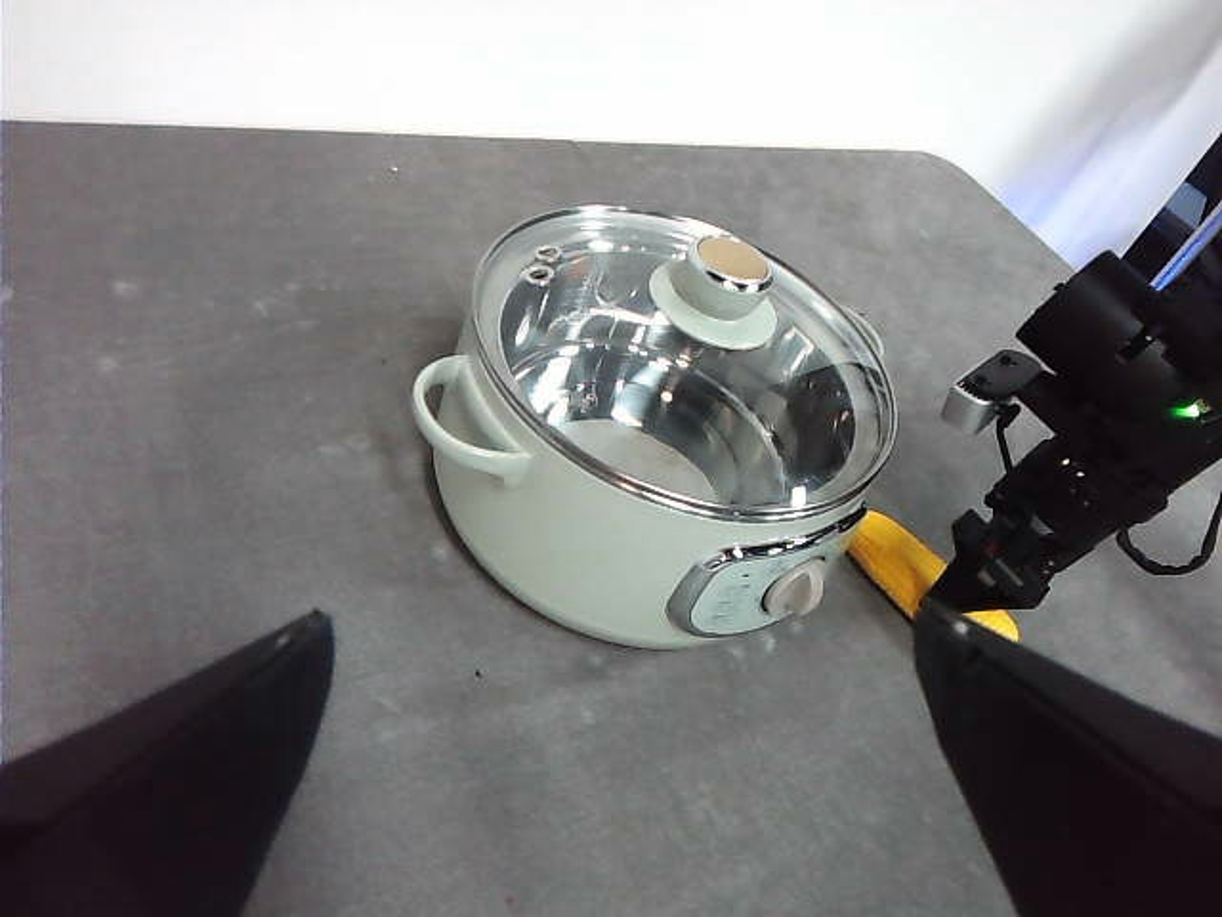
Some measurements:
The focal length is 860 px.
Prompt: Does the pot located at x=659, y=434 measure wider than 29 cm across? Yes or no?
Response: No.

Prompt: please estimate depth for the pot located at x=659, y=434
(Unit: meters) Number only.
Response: 0.593

